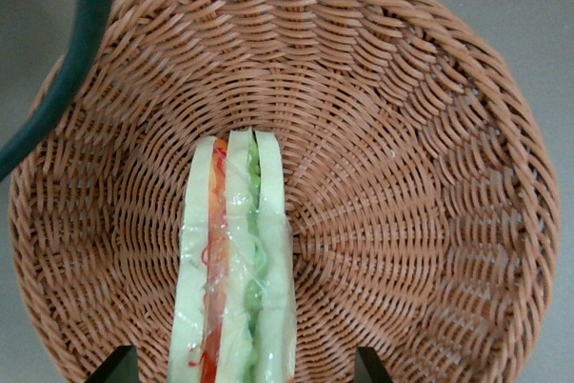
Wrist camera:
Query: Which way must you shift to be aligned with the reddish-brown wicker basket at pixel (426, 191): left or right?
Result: To bring the tool in line with the reddish-brown wicker basket at pixel (426, 191), nudge it right.
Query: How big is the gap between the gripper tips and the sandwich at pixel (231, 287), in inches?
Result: The sandwich at pixel (231, 287) sits 1.3 in from the gripper's fingertips.
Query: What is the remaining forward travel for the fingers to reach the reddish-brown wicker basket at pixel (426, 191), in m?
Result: Projected onto the approach axis, the distance from the fingertips to the reddish-brown wicker basket at pixel (426, 191) comes to 0.067 m.
